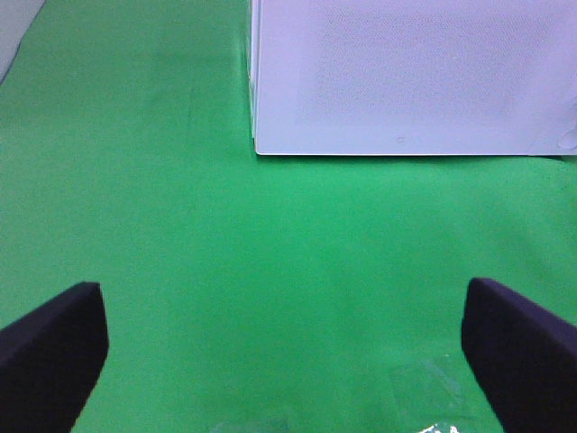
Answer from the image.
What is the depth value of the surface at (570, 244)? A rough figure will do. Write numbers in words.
fifty centimetres
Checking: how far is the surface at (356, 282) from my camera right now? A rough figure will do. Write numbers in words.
forty-five centimetres
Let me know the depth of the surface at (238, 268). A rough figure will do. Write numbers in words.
forty-five centimetres
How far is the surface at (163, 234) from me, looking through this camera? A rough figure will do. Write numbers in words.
forty-seven centimetres
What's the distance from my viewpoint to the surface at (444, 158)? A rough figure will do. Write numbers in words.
fifty-eight centimetres
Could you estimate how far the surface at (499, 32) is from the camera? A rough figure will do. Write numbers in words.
forty-seven centimetres
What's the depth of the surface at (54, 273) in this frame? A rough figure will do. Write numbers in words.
forty-two centimetres
